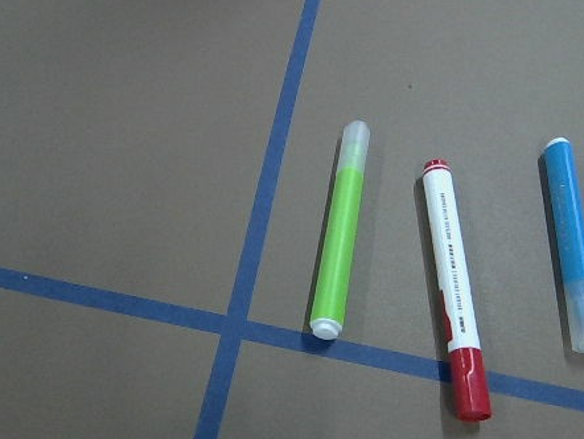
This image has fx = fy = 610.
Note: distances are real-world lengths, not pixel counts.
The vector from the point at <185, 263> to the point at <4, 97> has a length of 15.1 cm.
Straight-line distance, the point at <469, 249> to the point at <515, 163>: 7.3 cm.
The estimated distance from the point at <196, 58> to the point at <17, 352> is 20.5 cm.
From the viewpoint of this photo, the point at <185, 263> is 30.6 cm away.
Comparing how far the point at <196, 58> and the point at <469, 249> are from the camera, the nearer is the point at <469, 249>.
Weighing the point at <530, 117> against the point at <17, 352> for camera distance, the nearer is the point at <17, 352>.
